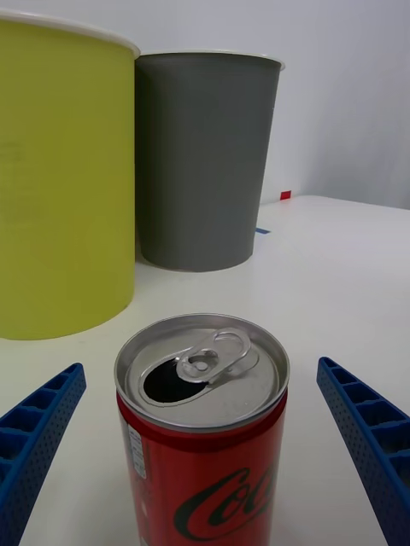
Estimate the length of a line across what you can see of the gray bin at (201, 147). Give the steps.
Actual size ≈ 23.0 cm
Edges: (208, 52), (208, 270)
Apparent size = 270 − 52 = 218 px
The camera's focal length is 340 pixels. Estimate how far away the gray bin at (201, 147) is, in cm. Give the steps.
Depth = focal length × actual size / apparent size = 340 × 23.0 / 218 = 35.9 cm
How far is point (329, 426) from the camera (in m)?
0.203
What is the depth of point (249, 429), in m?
0.085
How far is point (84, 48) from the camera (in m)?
0.216
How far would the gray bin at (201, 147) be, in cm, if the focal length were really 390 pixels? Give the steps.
Depth = focal length × actual size / apparent size = 390 × 23.0 / 218 = 41.1 cm
